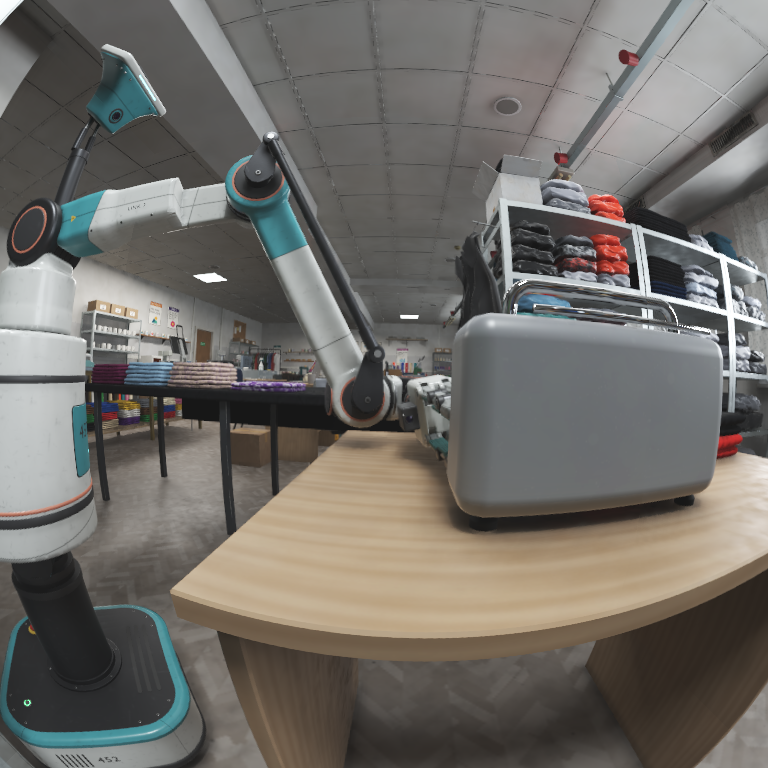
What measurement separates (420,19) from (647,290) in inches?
80.06

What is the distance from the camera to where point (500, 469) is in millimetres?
207

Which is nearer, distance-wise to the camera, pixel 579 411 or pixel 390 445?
pixel 579 411

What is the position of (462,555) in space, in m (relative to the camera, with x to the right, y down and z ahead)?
(0.048, 0.106, 0.188)

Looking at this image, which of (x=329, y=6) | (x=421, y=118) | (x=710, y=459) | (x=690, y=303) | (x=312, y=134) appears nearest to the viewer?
(x=710, y=459)

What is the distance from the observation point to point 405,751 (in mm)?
438

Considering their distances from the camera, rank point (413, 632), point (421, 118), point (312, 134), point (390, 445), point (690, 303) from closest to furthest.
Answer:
point (413, 632) < point (390, 445) < point (690, 303) < point (421, 118) < point (312, 134)

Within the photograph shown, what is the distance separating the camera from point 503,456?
0.206 meters

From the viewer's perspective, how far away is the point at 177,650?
2.169 feet

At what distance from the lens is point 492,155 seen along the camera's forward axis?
96.61 inches

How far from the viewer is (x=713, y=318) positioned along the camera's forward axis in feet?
5.253

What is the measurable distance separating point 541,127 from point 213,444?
453.7 cm

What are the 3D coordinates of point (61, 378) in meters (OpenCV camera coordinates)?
(-0.484, -0.008, 0.348)

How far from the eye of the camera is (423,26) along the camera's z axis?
3.800ft

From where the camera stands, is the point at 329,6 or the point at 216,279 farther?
the point at 216,279

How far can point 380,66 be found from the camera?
152.2 centimetres

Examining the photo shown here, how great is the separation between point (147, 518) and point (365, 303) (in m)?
8.213

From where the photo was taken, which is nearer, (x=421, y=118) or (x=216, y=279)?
(x=421, y=118)

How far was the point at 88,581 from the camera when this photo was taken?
2.671ft

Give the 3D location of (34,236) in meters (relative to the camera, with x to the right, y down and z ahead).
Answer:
(-0.557, -0.235, 0.297)

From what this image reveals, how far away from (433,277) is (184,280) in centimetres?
535.4

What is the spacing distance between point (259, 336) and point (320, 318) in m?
12.998

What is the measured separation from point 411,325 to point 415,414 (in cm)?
1213.4
